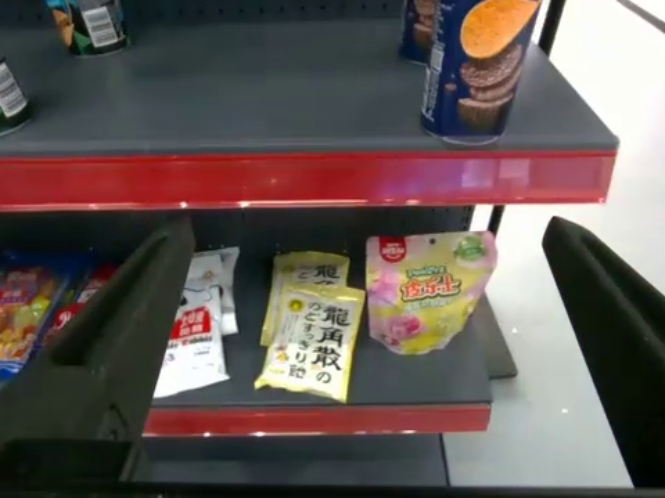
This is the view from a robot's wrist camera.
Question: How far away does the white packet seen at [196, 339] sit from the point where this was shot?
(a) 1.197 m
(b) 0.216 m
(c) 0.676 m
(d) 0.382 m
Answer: c

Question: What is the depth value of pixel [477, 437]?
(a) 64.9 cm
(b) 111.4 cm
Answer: b

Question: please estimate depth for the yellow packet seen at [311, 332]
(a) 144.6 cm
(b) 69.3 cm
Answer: b

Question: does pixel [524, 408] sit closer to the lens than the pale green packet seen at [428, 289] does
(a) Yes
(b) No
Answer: b

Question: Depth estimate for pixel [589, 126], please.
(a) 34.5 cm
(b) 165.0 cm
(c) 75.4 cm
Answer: a

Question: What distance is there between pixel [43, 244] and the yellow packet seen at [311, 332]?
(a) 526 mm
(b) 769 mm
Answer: a

